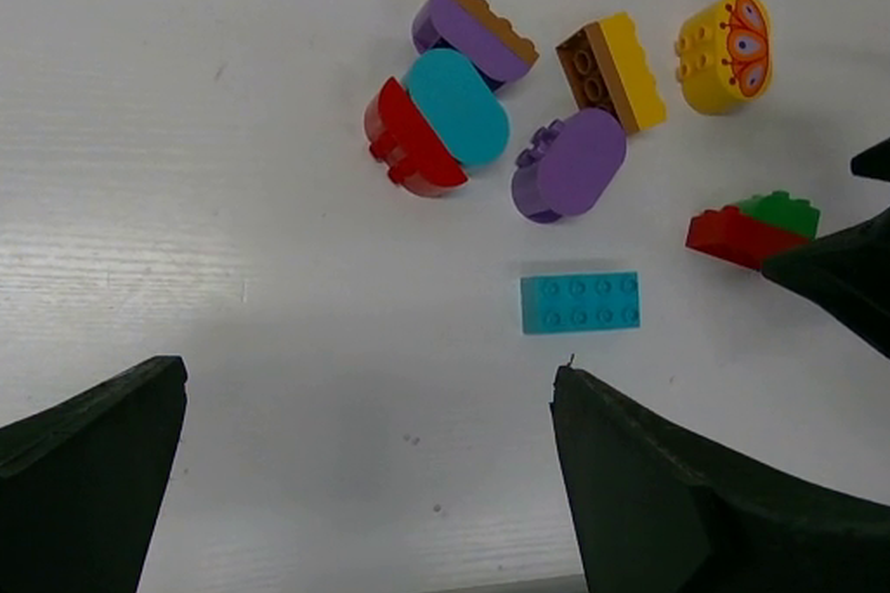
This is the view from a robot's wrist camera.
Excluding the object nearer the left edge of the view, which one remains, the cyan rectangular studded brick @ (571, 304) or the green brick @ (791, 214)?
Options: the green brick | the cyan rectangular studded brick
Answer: the green brick
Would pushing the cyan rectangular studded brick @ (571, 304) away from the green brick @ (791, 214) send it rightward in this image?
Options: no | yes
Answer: no
